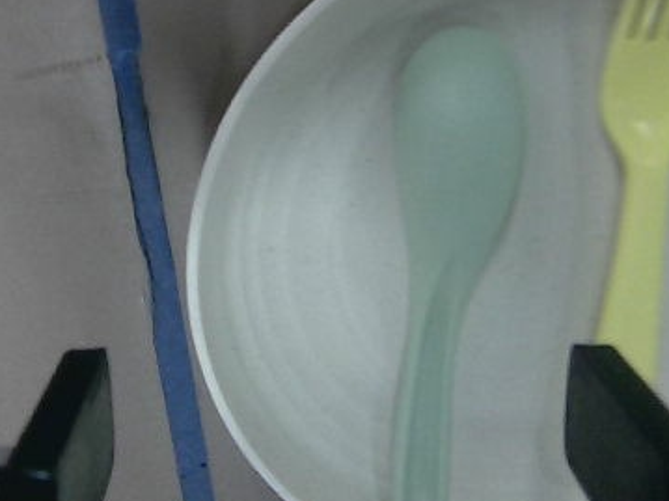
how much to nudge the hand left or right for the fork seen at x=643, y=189 right 8.7 cm
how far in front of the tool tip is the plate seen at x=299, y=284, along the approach roughly 9.4 cm
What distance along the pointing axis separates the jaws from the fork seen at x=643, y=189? roughly 8.6 cm
